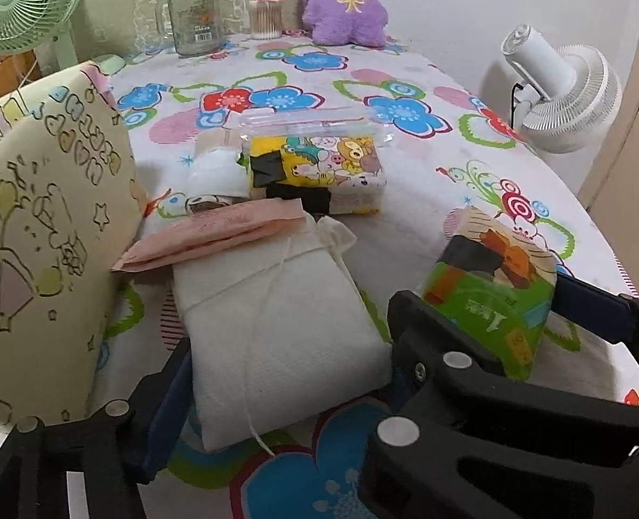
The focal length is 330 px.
Say whether the spot at column 406, row 179 is located less than 400 mm from the camera that shot this. Format: JSON
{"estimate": true}
Depth-wise, which is further back, the spot at column 365, row 152 or the spot at column 213, row 440? Format: JSON
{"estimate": "spot at column 365, row 152"}
Next, the distance between the spot at column 365, row 152 and the spot at column 249, row 250. I need it in mm. Format: JSON
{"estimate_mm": 97}
Under 97 mm from the camera, the spot at column 448, row 431? Format: JSON
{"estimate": true}
Camera-wise, the spot at column 184, row 164 or the spot at column 249, row 250, which is closer? Format: JSON
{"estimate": "spot at column 249, row 250"}
At what distance from the camera does the spot at column 430, row 277 appear? I need it in mm. Format: JSON
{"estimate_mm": 124}
How far is the spot at column 430, row 277 located from the spot at column 406, row 179? I need it in mm. Format: JSON
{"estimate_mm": 103}
